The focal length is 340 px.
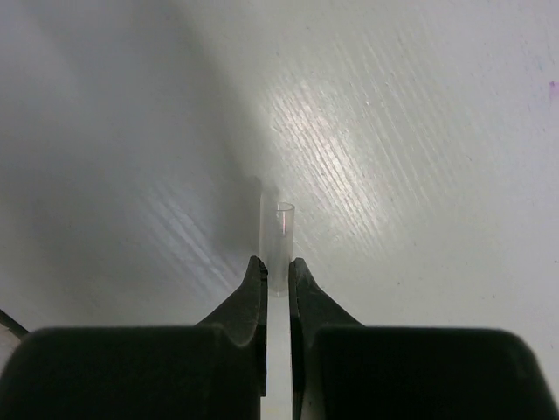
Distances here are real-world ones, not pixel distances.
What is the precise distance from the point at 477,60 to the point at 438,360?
0.488ft

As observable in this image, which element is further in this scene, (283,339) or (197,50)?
(283,339)

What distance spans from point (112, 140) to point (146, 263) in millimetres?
54

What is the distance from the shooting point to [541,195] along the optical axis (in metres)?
0.17

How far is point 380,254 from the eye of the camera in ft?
0.54

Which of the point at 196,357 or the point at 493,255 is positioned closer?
the point at 196,357

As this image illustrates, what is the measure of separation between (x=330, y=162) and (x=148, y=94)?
7.7cm

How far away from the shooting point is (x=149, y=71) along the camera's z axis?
0.13 metres

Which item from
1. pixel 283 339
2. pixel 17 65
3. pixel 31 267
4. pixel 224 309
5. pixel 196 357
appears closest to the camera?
pixel 196 357

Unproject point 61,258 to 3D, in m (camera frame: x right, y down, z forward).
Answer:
(-0.095, 0.020, 0.145)

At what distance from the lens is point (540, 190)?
0.543 ft

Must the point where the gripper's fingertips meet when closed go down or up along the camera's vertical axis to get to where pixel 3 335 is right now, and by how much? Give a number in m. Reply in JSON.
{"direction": "down", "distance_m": 0.031}

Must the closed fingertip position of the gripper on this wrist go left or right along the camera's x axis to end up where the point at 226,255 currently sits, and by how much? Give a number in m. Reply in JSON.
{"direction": "left", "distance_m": 0.024}

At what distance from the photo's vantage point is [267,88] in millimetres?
134

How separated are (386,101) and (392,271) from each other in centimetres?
8.1

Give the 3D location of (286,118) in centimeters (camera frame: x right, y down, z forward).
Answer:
(0.1, -3.8, 13.9)

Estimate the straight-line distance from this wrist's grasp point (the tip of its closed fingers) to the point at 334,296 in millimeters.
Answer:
39

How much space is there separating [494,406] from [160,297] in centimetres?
15.0

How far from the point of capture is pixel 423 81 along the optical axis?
141 mm

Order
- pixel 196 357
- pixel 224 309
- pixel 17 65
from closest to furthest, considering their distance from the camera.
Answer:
pixel 196 357, pixel 224 309, pixel 17 65

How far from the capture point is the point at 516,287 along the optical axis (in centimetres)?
18.3

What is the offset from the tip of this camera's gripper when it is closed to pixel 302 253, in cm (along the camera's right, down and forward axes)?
(1.1, -0.4, 1.1)

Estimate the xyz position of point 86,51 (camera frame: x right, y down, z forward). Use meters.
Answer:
(-0.070, -0.057, 0.121)

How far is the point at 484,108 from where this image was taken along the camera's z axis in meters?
0.15

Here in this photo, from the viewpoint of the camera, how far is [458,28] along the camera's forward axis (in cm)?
13.6

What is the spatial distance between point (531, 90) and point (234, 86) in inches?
5.05

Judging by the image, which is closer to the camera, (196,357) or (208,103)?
(196,357)
